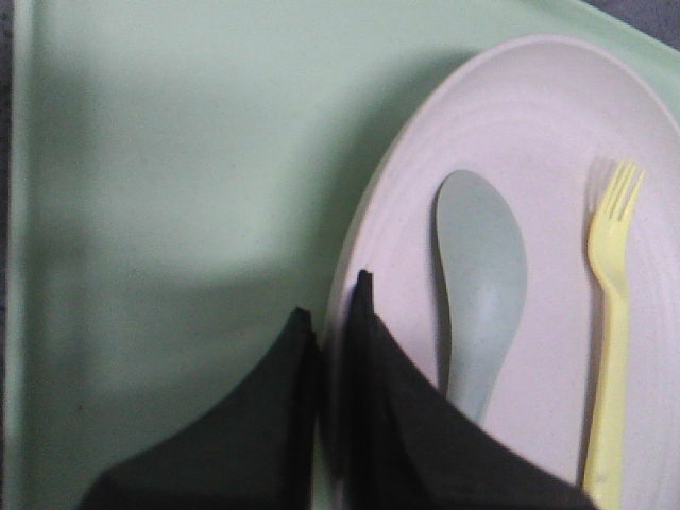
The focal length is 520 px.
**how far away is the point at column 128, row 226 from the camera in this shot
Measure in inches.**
Roughly 4.9 inches.

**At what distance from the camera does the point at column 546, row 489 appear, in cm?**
It's about 6.1 centimeters away.

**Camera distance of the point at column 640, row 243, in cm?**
Somewhere near 23.3 centimeters.

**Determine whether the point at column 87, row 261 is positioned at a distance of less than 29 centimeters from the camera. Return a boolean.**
True

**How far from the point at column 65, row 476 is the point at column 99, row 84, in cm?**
It's about 8.8 centimeters.

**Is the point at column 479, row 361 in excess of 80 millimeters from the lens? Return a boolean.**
True

